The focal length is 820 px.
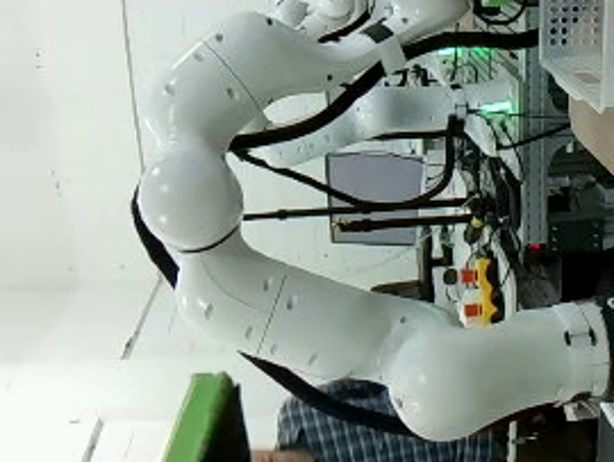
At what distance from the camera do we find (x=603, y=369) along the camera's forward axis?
0.855 meters

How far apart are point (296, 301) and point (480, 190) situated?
154.3cm

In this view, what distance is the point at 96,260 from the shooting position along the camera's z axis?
524.2 cm

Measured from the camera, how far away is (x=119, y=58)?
4.760 meters

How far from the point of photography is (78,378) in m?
4.289

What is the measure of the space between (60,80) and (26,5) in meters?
0.499

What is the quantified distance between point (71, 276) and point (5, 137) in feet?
3.254

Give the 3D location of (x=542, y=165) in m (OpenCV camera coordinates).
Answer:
(0.554, -0.154, 1.883)

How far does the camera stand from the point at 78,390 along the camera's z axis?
13.729 feet

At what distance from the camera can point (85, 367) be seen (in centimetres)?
436.1

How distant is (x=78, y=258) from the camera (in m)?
5.232

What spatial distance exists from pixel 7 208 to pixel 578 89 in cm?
488.3

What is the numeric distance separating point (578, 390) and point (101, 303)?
14.568 feet

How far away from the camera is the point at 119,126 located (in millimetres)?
4914

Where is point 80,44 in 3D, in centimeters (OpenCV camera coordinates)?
(-137.3, -108.1, 472.3)

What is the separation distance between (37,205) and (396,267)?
90.89 inches

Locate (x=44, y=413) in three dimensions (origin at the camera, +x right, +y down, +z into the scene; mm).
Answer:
(-1350, 926, 4002)

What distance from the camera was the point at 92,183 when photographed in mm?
5044
